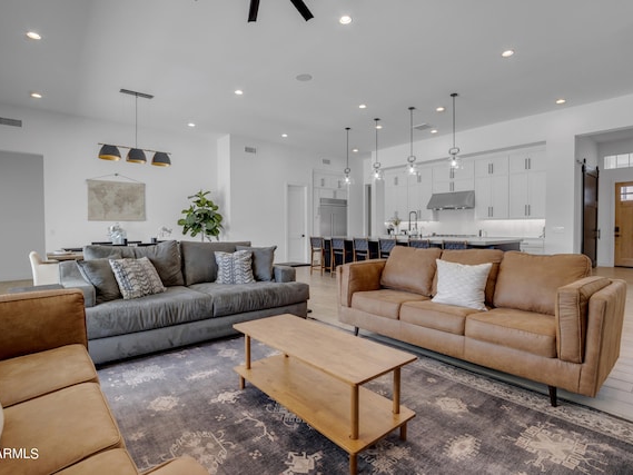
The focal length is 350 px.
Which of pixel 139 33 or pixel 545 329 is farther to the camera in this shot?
pixel 139 33

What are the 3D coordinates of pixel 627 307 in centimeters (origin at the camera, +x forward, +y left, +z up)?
(458, -406, -91)

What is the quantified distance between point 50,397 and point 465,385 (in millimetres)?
2362

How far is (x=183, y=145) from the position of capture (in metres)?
7.89

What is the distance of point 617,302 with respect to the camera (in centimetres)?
226

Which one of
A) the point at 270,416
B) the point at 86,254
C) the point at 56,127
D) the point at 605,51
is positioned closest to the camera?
the point at 270,416

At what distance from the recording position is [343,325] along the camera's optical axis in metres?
3.88

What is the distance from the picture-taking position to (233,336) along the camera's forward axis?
11.2 feet

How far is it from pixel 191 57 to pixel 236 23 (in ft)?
3.31

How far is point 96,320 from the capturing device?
2665 mm

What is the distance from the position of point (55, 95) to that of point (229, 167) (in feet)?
10.9

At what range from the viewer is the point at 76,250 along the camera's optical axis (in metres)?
5.49

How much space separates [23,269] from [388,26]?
332 inches

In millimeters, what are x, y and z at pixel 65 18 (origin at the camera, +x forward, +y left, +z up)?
(3462, 2495, 2175)

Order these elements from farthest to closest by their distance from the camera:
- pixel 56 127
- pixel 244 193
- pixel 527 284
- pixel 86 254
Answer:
pixel 244 193
pixel 56 127
pixel 86 254
pixel 527 284

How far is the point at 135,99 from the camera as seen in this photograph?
18.7 feet

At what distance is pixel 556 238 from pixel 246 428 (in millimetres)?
6600

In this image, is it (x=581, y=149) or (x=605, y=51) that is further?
(x=581, y=149)

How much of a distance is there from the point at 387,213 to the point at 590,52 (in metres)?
5.84

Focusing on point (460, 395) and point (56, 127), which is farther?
point (56, 127)

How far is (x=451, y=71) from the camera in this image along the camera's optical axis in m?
4.64

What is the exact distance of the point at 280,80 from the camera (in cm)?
494

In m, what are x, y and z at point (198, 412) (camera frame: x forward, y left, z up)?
(2.08, 0.70, -1.04)
